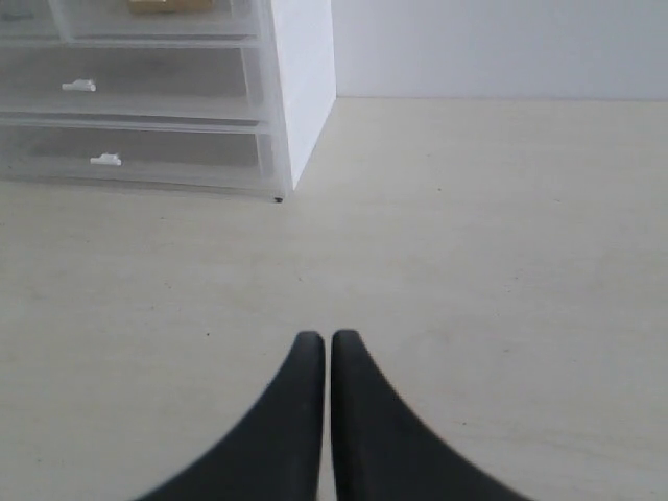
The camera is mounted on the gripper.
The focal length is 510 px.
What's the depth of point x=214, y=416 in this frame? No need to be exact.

30 cm

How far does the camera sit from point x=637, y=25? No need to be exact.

57 cm

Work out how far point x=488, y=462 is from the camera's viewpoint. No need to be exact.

27 cm

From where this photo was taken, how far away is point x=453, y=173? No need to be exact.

51 cm

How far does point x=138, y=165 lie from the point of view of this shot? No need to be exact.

50 cm

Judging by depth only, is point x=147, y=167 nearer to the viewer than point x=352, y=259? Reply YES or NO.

NO

